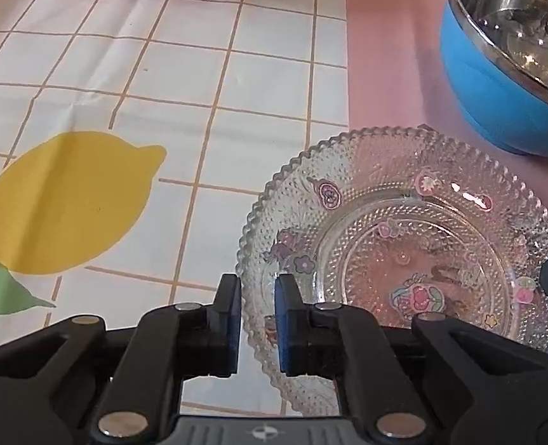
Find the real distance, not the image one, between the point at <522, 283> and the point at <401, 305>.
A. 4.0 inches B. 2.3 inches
B. 2.3 inches
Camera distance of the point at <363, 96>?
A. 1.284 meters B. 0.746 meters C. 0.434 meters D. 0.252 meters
D. 0.252 meters
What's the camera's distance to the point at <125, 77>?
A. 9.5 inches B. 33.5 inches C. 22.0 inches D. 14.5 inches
A. 9.5 inches
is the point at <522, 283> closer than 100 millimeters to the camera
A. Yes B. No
B. No
